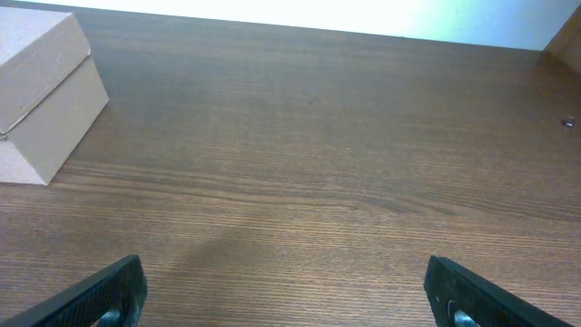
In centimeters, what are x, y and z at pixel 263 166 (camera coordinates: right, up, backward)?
(-2.5, -0.4, -30.4)

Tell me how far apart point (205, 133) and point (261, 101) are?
3.64 inches

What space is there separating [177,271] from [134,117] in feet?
0.657

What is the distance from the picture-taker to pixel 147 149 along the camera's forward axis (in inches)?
12.02

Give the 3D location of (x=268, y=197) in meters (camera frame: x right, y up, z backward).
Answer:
(-0.018, -0.033, -0.277)

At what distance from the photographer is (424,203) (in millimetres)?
290

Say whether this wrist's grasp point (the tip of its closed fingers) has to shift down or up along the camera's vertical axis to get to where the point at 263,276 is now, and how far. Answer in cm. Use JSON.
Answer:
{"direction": "down", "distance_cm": 5.2}

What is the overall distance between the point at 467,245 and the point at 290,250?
0.160 m

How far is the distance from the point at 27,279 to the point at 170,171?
13.0 cm

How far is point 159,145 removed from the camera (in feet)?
1.017

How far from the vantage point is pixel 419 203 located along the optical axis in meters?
0.290

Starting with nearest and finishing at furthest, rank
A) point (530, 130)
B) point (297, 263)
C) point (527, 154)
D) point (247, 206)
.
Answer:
1. point (297, 263)
2. point (247, 206)
3. point (527, 154)
4. point (530, 130)

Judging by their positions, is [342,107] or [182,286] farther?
[342,107]

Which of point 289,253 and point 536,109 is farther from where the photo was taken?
point 536,109

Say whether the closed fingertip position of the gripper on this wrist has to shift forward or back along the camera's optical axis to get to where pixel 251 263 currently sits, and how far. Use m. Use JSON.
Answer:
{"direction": "forward", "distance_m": 0.136}

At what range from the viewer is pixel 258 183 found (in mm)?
287

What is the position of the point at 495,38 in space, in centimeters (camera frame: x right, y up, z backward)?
(41.8, 25.0, -58.8)

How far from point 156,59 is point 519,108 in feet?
1.789

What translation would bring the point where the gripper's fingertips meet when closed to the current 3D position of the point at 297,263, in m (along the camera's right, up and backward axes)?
(0.008, -0.046, -0.139)

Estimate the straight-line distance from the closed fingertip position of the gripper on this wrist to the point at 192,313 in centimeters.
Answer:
14.4

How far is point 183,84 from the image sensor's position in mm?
395

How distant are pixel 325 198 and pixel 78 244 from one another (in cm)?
20.9

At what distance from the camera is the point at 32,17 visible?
0.262 meters

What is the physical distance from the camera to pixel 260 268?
0.229 meters

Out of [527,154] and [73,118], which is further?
[527,154]

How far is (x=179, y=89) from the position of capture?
385 mm

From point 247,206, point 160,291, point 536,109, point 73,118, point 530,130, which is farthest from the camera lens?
point 536,109
